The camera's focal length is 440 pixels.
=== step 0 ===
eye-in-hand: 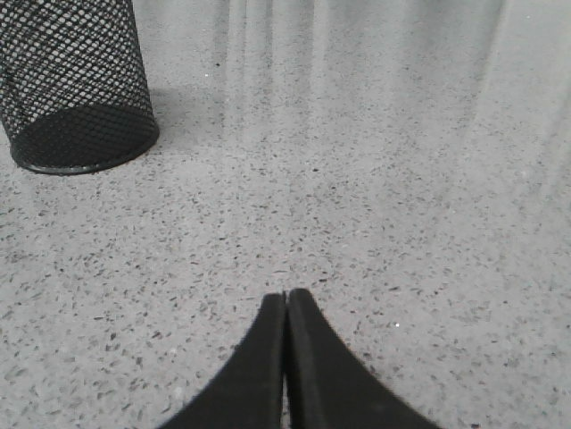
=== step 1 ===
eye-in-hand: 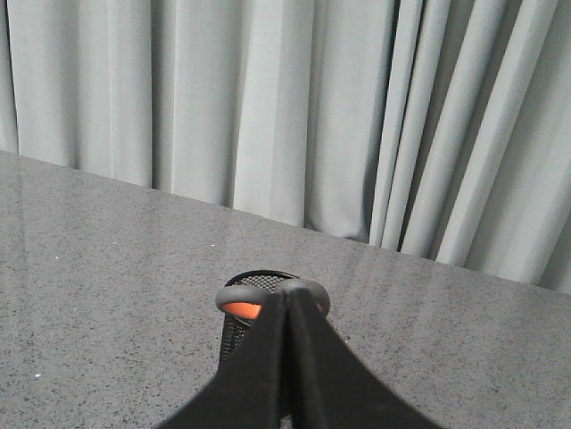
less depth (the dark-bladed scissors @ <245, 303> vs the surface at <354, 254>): the dark-bladed scissors @ <245, 303>
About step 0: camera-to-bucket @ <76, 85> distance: 23 cm
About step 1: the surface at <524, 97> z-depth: 64 cm
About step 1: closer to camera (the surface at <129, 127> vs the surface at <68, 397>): the surface at <68, 397>
